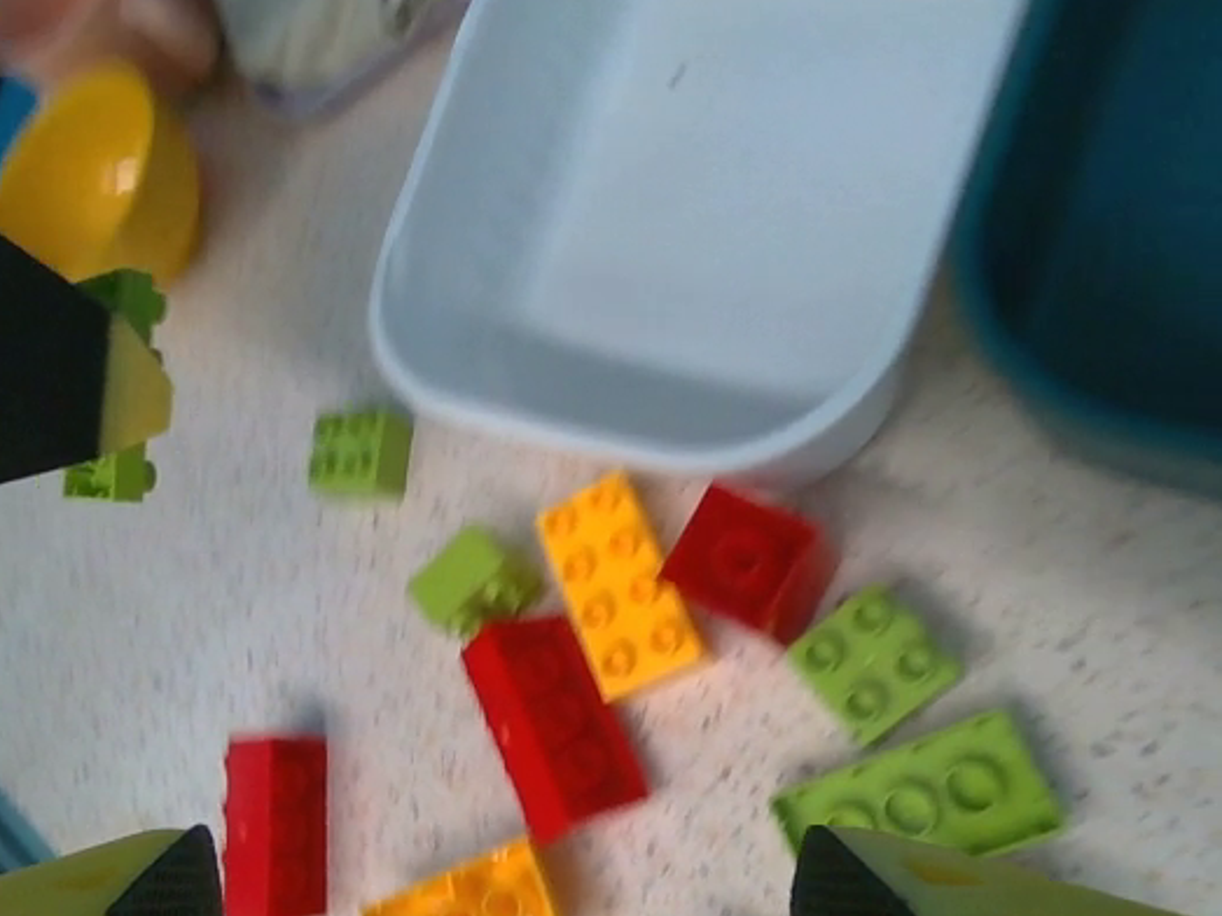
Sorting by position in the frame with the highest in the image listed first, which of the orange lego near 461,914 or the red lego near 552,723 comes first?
The red lego
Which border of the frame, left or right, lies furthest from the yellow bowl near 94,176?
Right
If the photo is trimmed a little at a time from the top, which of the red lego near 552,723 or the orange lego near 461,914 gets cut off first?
The red lego
